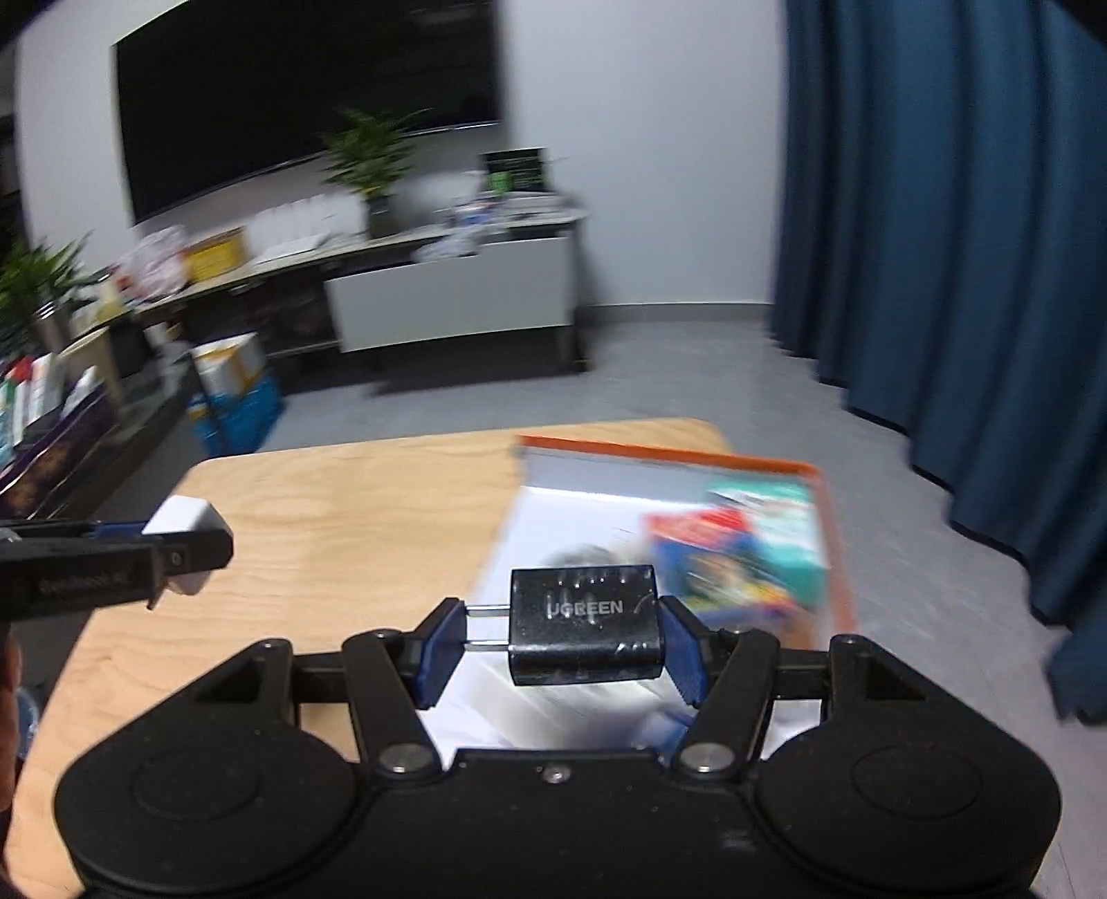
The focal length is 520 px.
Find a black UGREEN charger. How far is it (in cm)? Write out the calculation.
Position in the image: (584, 622)
Edges: (508, 628), (662, 621)
Apparent size = √((662 - 508)² + (628 - 621)²) = 154 px
Physical size ≈ 3.6 cm
Depth = focal length × physical size / apparent size = 520 × 3.6 / 154 = 12.2 cm
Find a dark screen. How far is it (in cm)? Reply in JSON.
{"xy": [304, 91], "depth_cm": 109.8}
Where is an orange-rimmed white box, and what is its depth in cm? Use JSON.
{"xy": [663, 453], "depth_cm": 38.9}
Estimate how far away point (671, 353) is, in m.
1.61
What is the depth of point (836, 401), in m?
1.35
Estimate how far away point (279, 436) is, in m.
1.34
